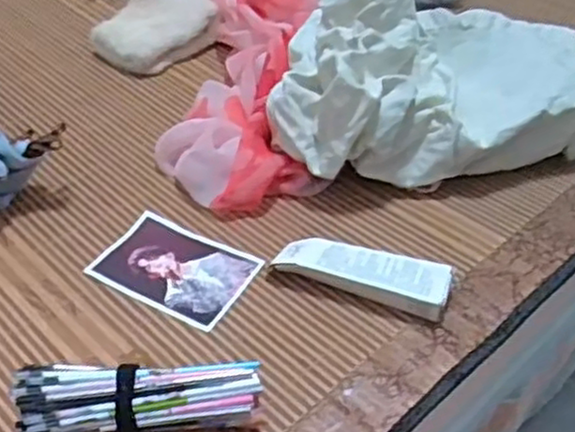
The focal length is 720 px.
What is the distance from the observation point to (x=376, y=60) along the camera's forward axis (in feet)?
1.86

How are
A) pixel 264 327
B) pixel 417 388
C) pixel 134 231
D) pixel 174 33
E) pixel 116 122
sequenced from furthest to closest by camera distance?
pixel 174 33 → pixel 116 122 → pixel 134 231 → pixel 264 327 → pixel 417 388

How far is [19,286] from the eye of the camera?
500 millimetres

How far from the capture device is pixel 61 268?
51.6 cm

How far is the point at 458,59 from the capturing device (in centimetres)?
65.3

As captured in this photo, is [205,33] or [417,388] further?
[205,33]

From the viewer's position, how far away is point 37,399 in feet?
1.29

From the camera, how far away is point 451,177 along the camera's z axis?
58.5 centimetres

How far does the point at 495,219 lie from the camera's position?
0.57 m

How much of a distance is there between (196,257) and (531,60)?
0.36 metres

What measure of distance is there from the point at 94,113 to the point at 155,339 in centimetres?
28.3

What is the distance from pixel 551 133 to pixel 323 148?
195mm

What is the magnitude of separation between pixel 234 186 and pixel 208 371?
0.614 ft

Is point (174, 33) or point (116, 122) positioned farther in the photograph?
point (174, 33)

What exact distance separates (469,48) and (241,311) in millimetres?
347

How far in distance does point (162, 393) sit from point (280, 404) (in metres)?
0.07

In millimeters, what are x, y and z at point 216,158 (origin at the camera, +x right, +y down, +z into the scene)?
(-56, -45, 567)

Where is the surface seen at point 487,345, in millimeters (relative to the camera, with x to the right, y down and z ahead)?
(132, 85, 467)

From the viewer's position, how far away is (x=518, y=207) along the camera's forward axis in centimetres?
58.6

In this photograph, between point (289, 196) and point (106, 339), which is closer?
point (106, 339)

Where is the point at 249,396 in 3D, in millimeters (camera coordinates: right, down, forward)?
(-22, 102, 402)

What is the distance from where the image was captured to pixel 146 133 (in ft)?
2.12

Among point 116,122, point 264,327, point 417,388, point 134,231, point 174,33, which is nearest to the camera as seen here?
point 417,388
